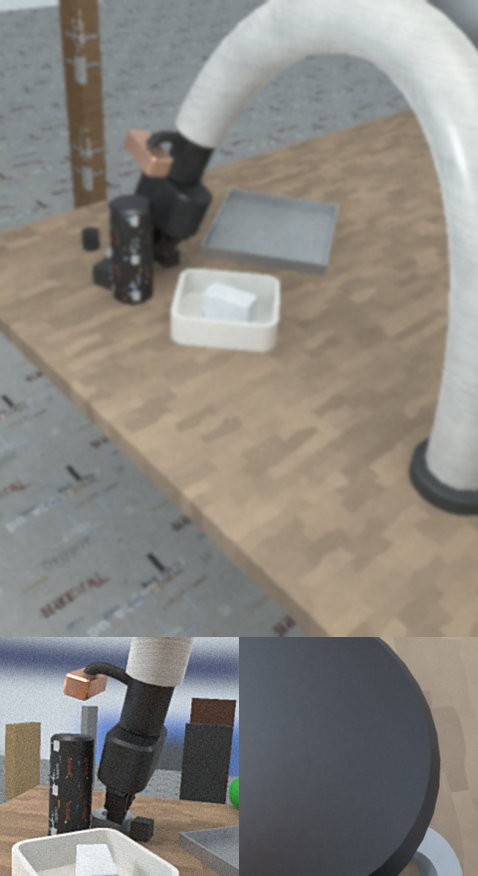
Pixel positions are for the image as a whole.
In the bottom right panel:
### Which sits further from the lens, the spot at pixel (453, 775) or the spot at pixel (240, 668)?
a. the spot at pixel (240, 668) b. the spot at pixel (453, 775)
b

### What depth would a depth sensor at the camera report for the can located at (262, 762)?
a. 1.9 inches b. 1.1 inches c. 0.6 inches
a

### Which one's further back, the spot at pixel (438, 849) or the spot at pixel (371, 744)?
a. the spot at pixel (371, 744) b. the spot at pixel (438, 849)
b

